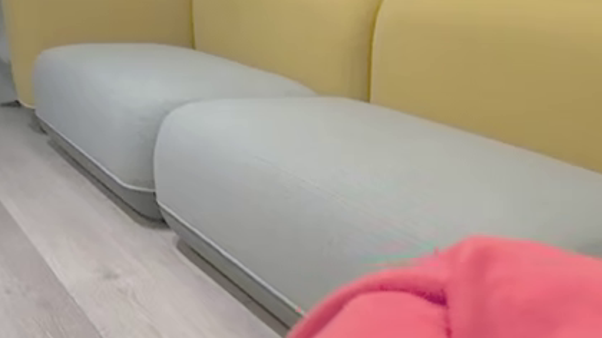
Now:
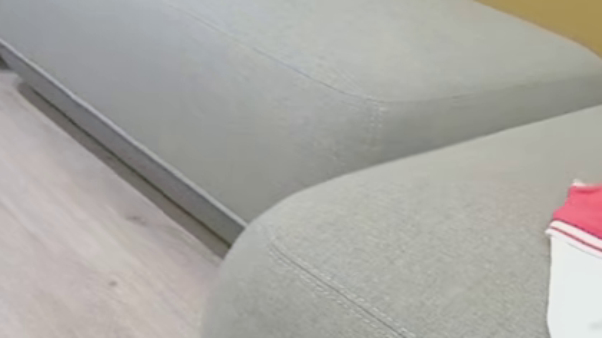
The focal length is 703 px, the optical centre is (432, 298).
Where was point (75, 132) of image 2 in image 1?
[223, 282]
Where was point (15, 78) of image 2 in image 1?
[174, 236]
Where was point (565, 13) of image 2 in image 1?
out of view
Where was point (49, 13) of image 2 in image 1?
[209, 187]
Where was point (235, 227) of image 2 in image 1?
out of view
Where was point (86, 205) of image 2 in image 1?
out of view
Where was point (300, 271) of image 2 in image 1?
out of view
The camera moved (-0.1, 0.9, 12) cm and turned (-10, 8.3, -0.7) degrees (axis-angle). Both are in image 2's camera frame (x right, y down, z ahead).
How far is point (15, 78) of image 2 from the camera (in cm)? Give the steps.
In image 1: (174, 236)
Lens distortion: too large to triangulate
Depth ≈ 148.7 cm
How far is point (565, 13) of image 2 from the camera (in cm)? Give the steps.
In image 1: out of view, so can't triangulate
Depth ≈ 116.4 cm
